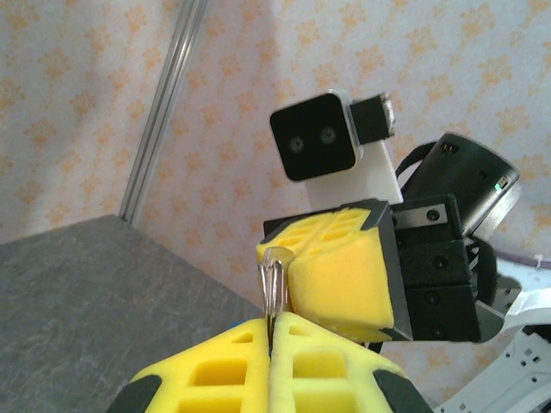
Q1. How far does the spot at column 78, row 96 lie from the point of view of this shot?
A1. ~64.0 centimeters

Q2. Check if the spot at column 343, row 258 is closer to camera than the spot at column 198, row 358. (Y/N)
A2. N

Q3. Which has the larger depth value, the spot at column 275, row 74 or the spot at column 323, row 261?
A3. The spot at column 275, row 74

